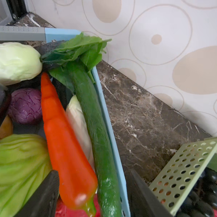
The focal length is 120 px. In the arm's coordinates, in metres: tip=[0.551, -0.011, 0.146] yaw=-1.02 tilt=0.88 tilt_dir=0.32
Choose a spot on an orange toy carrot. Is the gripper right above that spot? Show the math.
Orange toy carrot: pixel (62, 135)
Spot straight below the gripper: (82, 174)
Offset right in the picture: about -0.022 m
Offset up in the picture: about 0.038 m
Picture right, in the arm's axes = (cos(yaw), sin(yaw)) = (cos(-1.02), sin(-1.02)) = (0.523, -0.852)
Picture up, in the arm's axes = (-sin(yaw), cos(yaw)) = (0.852, 0.523)
Move = offset right * picture right + offset up * picture up = -0.022 * (0.523, -0.852) + 0.038 * (0.852, 0.523) = (0.021, 0.039) m
New position = tip + move = (0.551, -0.011) + (0.021, 0.039) = (0.572, 0.028) m
Distance to move = sqrt(0.021^2 + 0.039^2) = 0.044 m
Lined up (within 0.02 m)? 0.044 >= 0.02, so no
